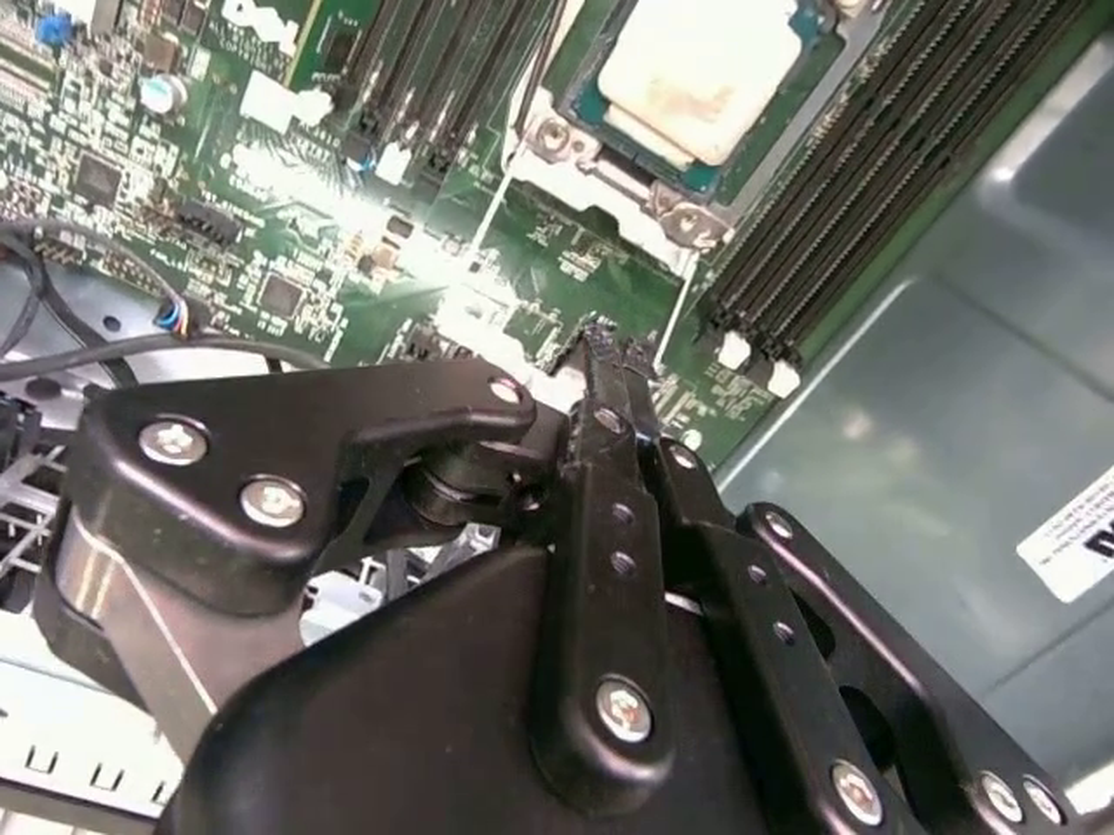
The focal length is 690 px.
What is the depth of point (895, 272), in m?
0.217
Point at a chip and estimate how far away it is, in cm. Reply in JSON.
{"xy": [98, 181], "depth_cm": 19.8}
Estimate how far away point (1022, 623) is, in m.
0.137
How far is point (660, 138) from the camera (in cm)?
18.9
